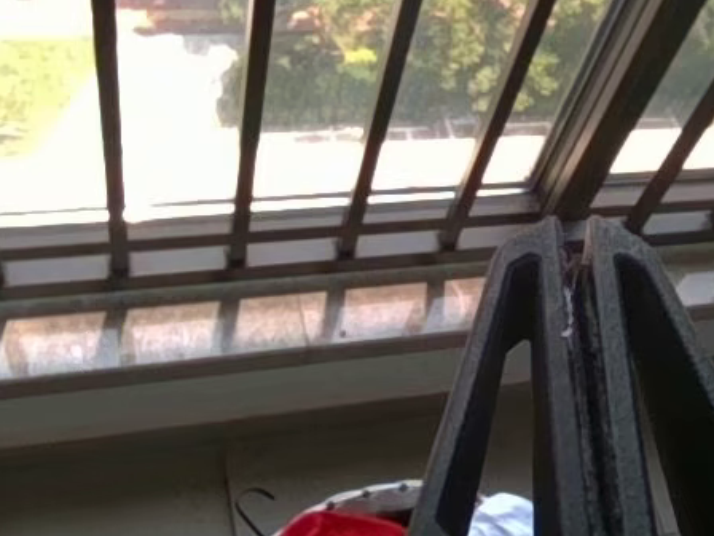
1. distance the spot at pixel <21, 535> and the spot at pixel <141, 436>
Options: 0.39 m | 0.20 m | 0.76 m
0.20 m
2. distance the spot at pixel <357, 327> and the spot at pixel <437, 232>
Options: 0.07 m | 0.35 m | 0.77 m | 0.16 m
0.16 m
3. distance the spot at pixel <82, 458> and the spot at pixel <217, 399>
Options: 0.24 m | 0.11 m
0.24 m
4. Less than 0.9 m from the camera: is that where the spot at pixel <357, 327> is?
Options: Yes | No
No
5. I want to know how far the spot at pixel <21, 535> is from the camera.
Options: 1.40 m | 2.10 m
1.40 m
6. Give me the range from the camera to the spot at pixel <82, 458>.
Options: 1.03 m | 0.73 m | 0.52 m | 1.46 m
1.46 m
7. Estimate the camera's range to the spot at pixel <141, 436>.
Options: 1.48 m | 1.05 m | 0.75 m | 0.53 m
1.48 m
